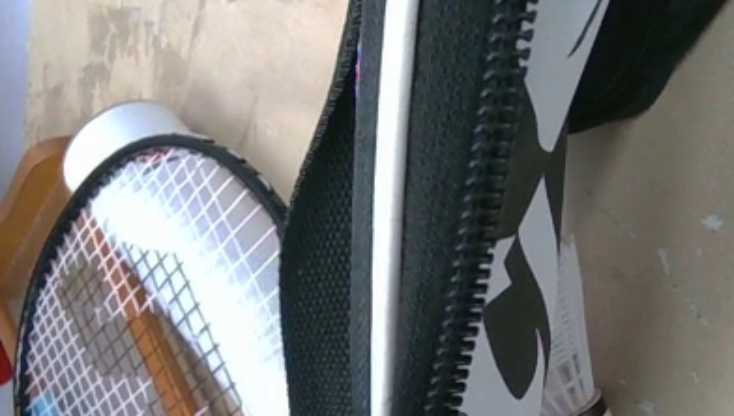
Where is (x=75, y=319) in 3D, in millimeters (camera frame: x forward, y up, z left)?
(412, -56, 141)

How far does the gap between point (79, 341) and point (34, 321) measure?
3.6 cm

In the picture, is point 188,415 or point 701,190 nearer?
point 701,190

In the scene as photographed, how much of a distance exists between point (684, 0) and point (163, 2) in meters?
0.30

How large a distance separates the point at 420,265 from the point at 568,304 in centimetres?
19.0

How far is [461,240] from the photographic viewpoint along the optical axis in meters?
0.09

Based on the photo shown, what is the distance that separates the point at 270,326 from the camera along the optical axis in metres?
0.32

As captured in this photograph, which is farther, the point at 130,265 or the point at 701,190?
the point at 130,265

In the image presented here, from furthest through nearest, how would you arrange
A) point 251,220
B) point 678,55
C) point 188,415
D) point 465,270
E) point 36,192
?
1. point 36,192
2. point 188,415
3. point 251,220
4. point 678,55
5. point 465,270

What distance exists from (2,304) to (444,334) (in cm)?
55.8

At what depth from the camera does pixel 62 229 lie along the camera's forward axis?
409 mm

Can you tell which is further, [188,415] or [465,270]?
[188,415]

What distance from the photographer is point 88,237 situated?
1.314 ft

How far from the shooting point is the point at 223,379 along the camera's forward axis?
0.34 m

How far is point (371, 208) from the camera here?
0.10 meters

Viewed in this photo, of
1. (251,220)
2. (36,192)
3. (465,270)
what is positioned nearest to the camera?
(465,270)

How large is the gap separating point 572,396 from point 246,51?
237mm

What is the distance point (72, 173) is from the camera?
16.19 inches

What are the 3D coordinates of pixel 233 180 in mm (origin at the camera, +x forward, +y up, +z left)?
(332, 10, 52)

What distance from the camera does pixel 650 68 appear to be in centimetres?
25.6

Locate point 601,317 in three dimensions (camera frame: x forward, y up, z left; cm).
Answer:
(28.3, -4.0, -8.6)

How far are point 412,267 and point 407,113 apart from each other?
1.8 cm

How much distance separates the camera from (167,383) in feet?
1.21
